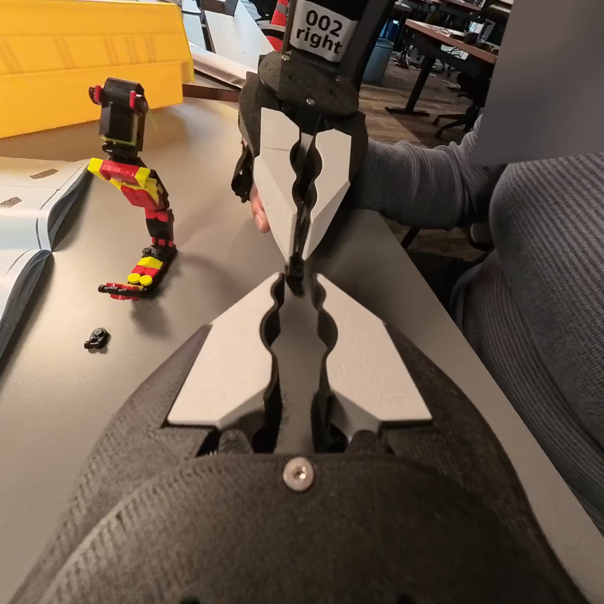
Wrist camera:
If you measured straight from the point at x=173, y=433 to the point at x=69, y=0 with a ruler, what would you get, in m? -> about 0.401 meters
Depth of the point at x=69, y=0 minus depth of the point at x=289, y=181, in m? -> about 0.088 meters
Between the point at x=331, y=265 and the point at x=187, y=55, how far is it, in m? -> about 0.358 meters
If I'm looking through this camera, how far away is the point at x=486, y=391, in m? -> about 0.190 meters
